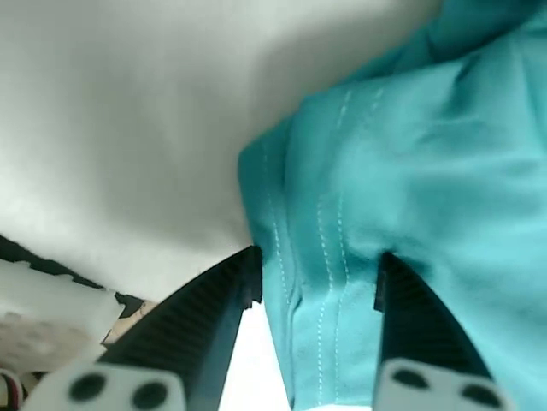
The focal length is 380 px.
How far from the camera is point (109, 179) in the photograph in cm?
10.7

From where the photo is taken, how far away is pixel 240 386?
149 millimetres

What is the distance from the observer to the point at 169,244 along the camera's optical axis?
11.5 centimetres

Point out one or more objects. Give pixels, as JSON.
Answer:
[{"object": "teal shirt", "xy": [402, 180]}]

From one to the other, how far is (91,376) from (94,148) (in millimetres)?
57

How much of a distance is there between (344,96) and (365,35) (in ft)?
0.050

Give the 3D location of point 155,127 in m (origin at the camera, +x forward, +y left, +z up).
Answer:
(0.097, 0.031, 0.020)

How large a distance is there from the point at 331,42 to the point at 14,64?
0.077 meters

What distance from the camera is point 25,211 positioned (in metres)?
0.118

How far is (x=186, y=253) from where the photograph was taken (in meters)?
0.116

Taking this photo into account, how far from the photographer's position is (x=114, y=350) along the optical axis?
8.5 cm

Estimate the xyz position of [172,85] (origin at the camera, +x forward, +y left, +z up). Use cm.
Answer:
(9.0, 2.5, 2.8)

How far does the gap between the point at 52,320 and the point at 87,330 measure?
0.41 inches

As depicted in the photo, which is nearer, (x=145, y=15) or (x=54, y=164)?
(x=145, y=15)

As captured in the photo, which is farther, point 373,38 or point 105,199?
point 105,199

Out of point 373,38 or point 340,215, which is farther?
point 340,215

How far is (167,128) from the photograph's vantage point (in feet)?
0.316

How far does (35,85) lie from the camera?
9.6cm
